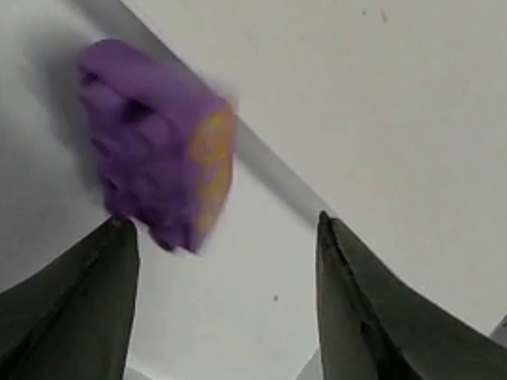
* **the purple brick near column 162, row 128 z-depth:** 17.1 cm
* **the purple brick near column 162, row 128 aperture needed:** 3.6 cm
